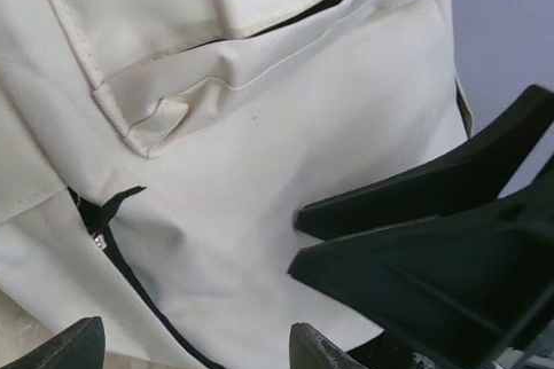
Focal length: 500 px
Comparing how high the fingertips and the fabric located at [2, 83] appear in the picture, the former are lower.
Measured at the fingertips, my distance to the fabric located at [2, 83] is 0.11m.
